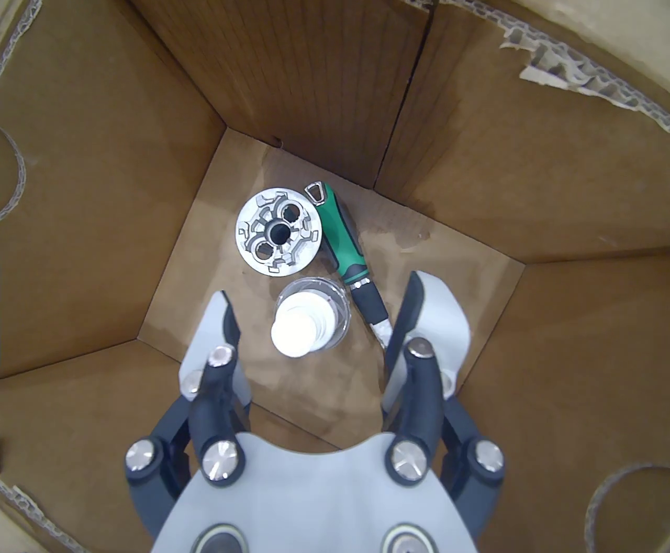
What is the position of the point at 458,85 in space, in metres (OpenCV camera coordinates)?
(0.047, -0.068, 0.081)

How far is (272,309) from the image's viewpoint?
0.743 ft

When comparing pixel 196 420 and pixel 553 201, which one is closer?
pixel 196 420

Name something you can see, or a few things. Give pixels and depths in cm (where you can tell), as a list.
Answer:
- metal disc (278, 229): 16.9 cm
- clear bottle (305, 328)

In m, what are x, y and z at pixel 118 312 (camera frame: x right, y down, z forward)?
(-0.169, 0.025, 0.205)

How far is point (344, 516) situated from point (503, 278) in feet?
0.726

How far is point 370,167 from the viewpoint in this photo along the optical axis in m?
0.173

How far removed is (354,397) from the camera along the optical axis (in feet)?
0.727

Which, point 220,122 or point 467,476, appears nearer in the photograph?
point 467,476

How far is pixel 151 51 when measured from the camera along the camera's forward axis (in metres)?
0.132

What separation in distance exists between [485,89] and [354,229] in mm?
141

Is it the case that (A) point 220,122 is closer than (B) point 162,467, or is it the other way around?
(B) point 162,467

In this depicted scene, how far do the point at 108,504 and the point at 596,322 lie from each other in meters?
0.266

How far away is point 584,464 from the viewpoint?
10.2cm

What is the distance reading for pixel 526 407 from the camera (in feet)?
0.481

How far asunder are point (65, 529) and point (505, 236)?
285mm

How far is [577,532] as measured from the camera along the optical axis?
89 mm

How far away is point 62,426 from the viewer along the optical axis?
5.24 inches
